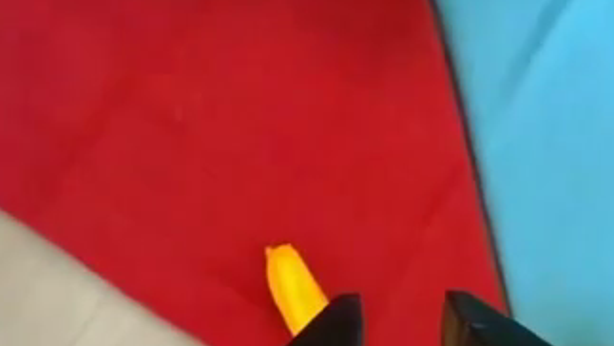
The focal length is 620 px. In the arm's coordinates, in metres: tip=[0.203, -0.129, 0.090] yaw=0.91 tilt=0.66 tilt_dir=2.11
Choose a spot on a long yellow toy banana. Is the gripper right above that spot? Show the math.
Long yellow toy banana: pixel (299, 299)
Spot straight below the gripper: (279, 344)
Gap right in the picture ≈ 0.004 m
Gap up in the picture ≈ 0.013 m
Picture right, in the arm's axes = (cos(yaw), sin(yaw)) = (cos(0.91), sin(0.91)) = (0.614, 0.790)
Picture up, in the arm's axes = (-sin(yaw), cos(yaw)) = (-0.790, 0.614)
Move = gap right × picture right + gap up × picture up = 0.004 × (0.614, 0.790) + 0.013 × (-0.790, 0.614) = (-0.008, 0.011) m
Target = tip + move = (0.203, -0.129) + (-0.008, 0.011) = (0.195, -0.118) m
Length of the move = √((-0.008)² + 0.011²) = 0.014 m
Lined up (within 0.02 m)? 0.014 < 0.02, so yes
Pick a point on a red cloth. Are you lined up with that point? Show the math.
Red cloth: pixel (153, 54)
Spot straight below the gripper: (279, 344)
Gap right in the picture ≈ -0.046 m
Gap up in the picture ≈ 0.097 m
Picture right, in the arm's axes = (cos(yaw), sin(yaw)) = (cos(0.91), sin(0.91)) = (0.614, 0.790)
Picture up, in the arm's axes = (-sin(yaw), cos(yaw)) = (-0.790, 0.614)
Move = gap right × picture right + gap up × picture up = -0.046 × (0.614, 0.790) + 0.097 × (-0.790, 0.614) = (-0.105, 0.023) m
Target = tip + move = (0.203, -0.129) + (-0.105, 0.023) = (0.098, -0.106) m
Length of the move = √((-0.105)² + 0.023²) = 0.107 m
Lined up (within 0.02 m)? 0.107 ≥ 0.02, so no
